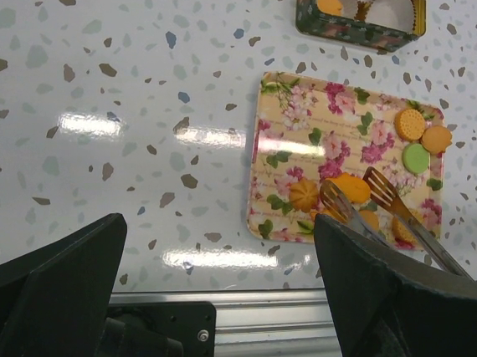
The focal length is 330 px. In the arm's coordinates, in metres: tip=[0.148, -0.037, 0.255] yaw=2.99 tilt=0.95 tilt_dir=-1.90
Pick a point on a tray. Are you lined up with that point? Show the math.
Tray: pixel (320, 130)
Where the gripper would land if lowered vertically: (175, 203)
Gap right in the image ≈ 0.190 m
Gap up in the image ≈ 0.098 m
Image right, in the arm's axes = (cos(yaw), sin(yaw)) = (cos(2.99), sin(2.99)) = (-0.989, 0.151)
Image up, in the arm's axes = (-sin(yaw), cos(yaw)) = (-0.151, -0.989)
Move = gap right * image right + gap up * image up = 0.190 * (-0.989, 0.151) + 0.098 * (-0.151, -0.989) = (-0.203, -0.068) m
Target = tip + move = (0.148, -0.037) + (-0.203, -0.068) = (-0.055, -0.105) m
Distance to move = sqrt((-0.203)^2 + (-0.068)^2) = 0.214 m
Lined up (within 0.02 m)? 0.214 >= 0.02, so no
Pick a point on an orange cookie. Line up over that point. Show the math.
Orange cookie: pixel (410, 124)
Where the gripper would land if lowered vertically: (175, 203)
Gap right in the image ≈ 0.331 m
Gap up in the image ≈ 0.110 m
Image right, in the arm's axes = (cos(yaw), sin(yaw)) = (cos(2.99), sin(2.99)) = (-0.989, 0.151)
Image up, in the arm's axes = (-sin(yaw), cos(yaw)) = (-0.151, -0.989)
Move = gap right * image right + gap up * image up = 0.331 * (-0.989, 0.151) + 0.110 * (-0.151, -0.989) = (-0.344, -0.059) m
Target = tip + move = (0.148, -0.037) + (-0.344, -0.059) = (-0.196, -0.096) m
Distance to move = sqrt((-0.344)^2 + (-0.059)^2) = 0.349 m
Already lined up (within 0.02 m)? 0.349 >= 0.02, so no
